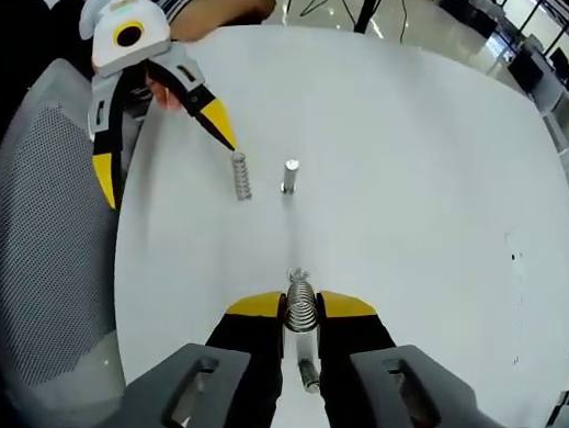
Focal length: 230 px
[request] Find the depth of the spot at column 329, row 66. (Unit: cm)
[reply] 32.3 cm
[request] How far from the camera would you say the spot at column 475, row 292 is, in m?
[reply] 0.226 m
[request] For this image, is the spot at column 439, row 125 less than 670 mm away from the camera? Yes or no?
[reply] Yes
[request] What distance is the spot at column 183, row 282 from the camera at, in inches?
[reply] 8.6 in
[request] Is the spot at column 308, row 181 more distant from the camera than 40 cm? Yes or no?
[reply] No
